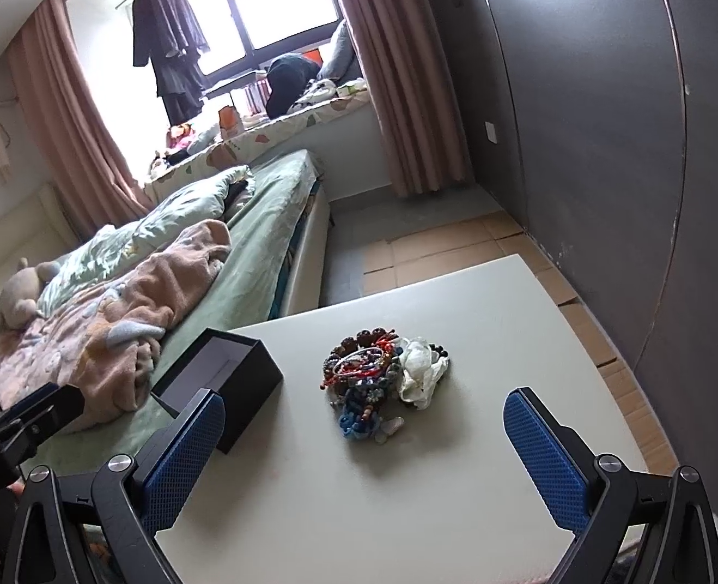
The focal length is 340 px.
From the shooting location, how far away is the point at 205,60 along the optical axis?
2.033 metres

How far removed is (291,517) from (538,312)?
303 mm

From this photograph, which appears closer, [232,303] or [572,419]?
[572,419]

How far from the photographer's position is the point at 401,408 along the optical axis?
0.937 feet

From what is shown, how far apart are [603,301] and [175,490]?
0.946 m

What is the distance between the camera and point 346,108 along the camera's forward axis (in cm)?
154.0

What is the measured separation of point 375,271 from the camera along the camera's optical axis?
4.337 ft

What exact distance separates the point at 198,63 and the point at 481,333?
2.568 m

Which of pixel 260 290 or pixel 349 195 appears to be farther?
pixel 349 195

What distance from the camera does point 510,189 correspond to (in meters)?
1.237

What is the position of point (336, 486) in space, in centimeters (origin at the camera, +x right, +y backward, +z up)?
(-1.8, -24.0, -15.7)

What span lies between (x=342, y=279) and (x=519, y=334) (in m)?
1.076

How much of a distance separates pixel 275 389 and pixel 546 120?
0.928m

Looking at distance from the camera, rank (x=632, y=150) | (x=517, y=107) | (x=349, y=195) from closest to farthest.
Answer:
(x=632, y=150) < (x=517, y=107) < (x=349, y=195)

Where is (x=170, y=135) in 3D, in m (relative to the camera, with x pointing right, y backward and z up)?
(-1.500, -2.152, 1.244)

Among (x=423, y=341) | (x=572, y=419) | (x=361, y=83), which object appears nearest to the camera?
(x=572, y=419)

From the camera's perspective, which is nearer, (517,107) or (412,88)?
(517,107)

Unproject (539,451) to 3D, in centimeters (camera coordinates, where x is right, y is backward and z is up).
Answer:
(5.0, -7.6, -4.4)

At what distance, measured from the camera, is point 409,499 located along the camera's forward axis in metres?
0.215

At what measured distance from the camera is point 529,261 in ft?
3.471

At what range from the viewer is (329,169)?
1.747m

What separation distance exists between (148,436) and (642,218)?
89.6 cm

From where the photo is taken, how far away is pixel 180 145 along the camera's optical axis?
7.009ft
